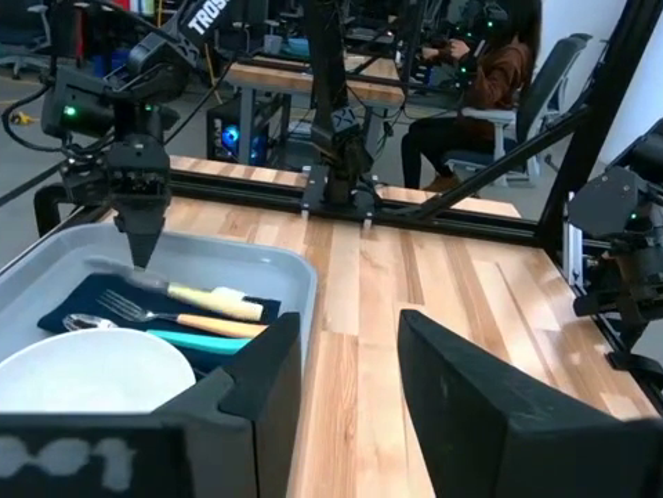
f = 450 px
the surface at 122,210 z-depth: 19 inches
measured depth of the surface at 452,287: 25 inches
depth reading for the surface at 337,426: 16 inches
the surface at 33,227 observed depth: 84 inches
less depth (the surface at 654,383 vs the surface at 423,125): The surface at 654,383
